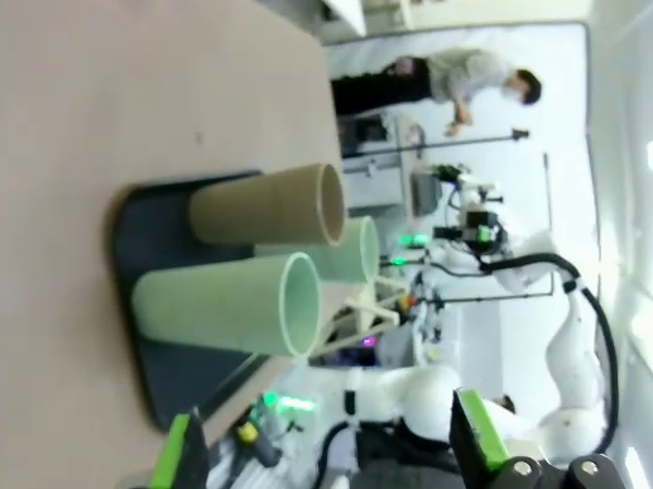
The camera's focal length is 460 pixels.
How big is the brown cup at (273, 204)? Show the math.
Actual size ≈ 16.9 cm
Edge pixels: (190, 204), (344, 204)
Size in the image = 344 - 190 = 154 px
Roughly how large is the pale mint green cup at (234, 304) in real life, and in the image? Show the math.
Actual size ≈ 17.4 cm
Edge pixels: (131, 304), (320, 304)
Size in the image = 320 - 131 = 189 px
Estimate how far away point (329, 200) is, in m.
0.498
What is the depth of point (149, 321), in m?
0.400
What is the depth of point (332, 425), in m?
0.954
